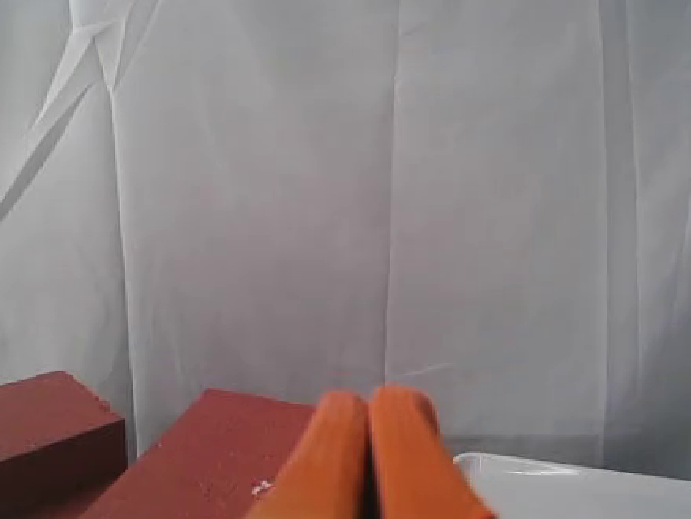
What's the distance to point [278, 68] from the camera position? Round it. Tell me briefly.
The depth of point [278, 68] is 0.67 meters.
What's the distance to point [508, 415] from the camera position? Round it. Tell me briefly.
The depth of point [508, 415] is 0.77 meters.
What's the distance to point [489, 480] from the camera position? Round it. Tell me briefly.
The depth of point [489, 480] is 0.74 meters.
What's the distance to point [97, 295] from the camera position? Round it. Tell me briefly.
The depth of point [97, 295] is 0.74 meters.
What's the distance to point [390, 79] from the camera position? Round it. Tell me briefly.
The depth of point [390, 79] is 0.67 meters.
